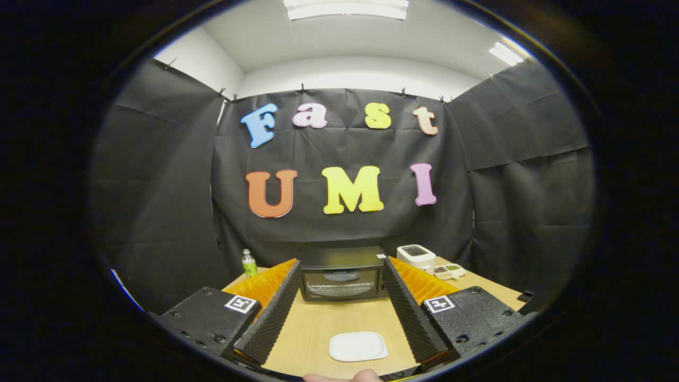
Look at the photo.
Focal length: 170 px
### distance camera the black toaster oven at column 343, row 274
The black toaster oven at column 343, row 274 has a depth from the camera of 50.4 cm.

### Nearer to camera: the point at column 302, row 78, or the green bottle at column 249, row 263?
The point at column 302, row 78 and the green bottle at column 249, row 263 differ in depth, and the closer of them is the green bottle at column 249, row 263.

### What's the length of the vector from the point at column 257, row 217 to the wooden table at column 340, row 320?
The distance from the point at column 257, row 217 to the wooden table at column 340, row 320 is 74.8 cm.

